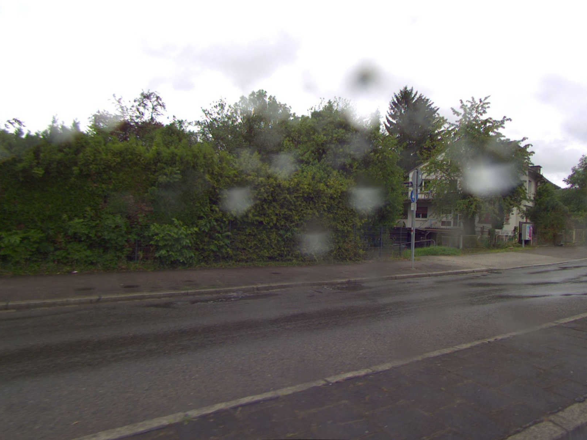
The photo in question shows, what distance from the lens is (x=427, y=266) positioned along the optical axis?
12.2 metres

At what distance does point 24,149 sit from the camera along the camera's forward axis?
8211 mm

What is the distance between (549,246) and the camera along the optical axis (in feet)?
76.5

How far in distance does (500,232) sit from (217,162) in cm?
2525

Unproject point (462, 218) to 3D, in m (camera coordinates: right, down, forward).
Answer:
(14.06, -0.13, 29.49)

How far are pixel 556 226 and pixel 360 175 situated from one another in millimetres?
22380

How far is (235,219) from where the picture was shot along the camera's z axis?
10.8 metres

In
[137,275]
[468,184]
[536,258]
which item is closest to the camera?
[137,275]

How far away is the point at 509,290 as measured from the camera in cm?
841

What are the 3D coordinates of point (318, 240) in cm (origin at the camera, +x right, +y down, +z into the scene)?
(87, 69, 1239)

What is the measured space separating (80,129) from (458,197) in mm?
24902

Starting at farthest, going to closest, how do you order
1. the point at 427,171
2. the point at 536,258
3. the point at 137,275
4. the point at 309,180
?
the point at 427,171
the point at 536,258
the point at 309,180
the point at 137,275

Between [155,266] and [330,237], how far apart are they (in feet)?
19.1

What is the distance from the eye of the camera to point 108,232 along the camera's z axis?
9.14 meters

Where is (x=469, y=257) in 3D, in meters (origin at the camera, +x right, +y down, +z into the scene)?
(7.96, 1.66, 16.05)

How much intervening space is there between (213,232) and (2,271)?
481cm

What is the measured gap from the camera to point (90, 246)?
9575 mm

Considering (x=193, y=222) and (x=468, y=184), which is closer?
(x=193, y=222)

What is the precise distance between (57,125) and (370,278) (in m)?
8.61

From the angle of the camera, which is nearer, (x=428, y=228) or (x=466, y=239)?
(x=466, y=239)

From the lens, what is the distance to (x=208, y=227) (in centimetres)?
1060

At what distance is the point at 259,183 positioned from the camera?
11.1 m

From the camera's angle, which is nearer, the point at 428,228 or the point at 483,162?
the point at 483,162
